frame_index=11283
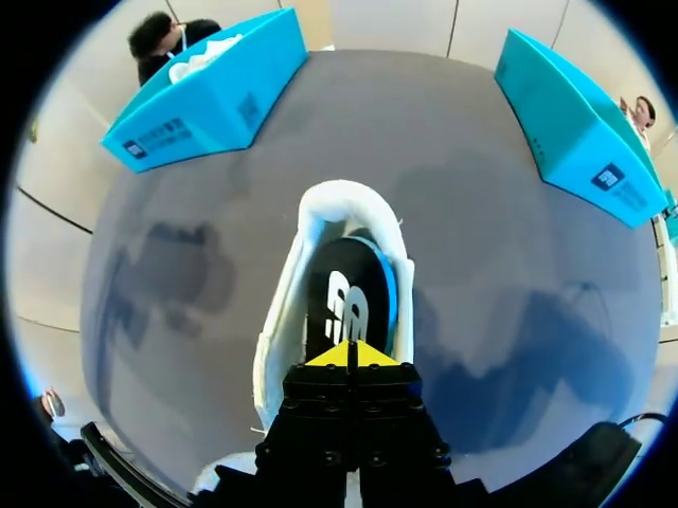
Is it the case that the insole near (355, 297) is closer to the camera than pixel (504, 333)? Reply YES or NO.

YES.

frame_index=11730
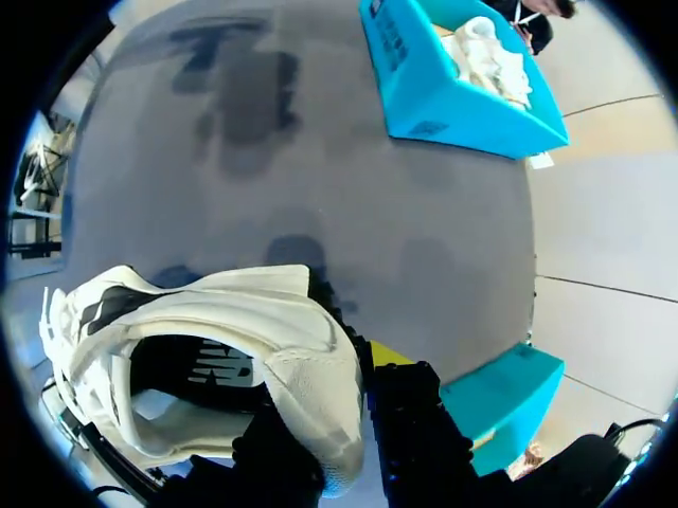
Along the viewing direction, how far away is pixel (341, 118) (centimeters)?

~24.6 cm.

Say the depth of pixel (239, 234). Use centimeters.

~23.0 cm.

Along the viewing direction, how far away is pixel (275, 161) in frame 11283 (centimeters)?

~24.3 cm.

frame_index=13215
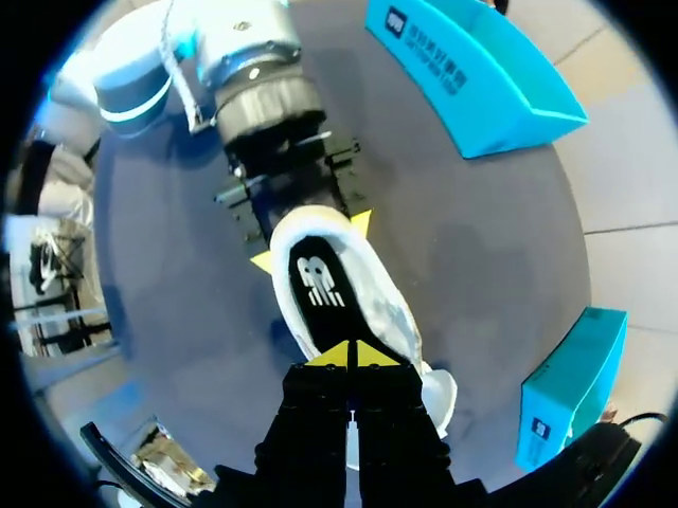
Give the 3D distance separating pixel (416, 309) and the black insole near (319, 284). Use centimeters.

~12.5 cm.

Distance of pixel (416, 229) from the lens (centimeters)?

~25.8 cm.

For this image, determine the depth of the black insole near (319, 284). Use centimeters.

~20.3 cm.

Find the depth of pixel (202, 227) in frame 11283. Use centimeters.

~23.0 cm.

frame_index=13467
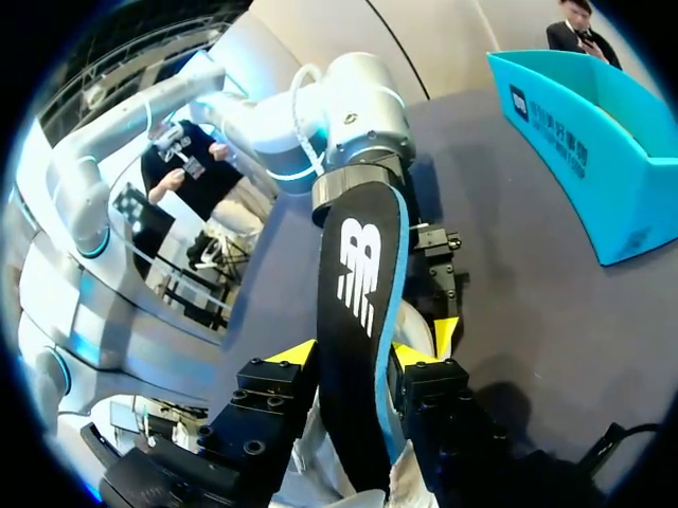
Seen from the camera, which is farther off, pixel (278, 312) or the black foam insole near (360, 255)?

Pixel (278, 312).

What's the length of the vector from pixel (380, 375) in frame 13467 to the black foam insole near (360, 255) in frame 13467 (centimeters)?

~5.8 cm.

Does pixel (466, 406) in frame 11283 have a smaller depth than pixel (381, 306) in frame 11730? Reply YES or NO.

YES.

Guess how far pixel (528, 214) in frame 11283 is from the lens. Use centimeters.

~20.2 cm.

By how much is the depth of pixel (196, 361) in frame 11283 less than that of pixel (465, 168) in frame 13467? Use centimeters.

11.0 cm.

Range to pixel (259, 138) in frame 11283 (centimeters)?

~25.9 cm.

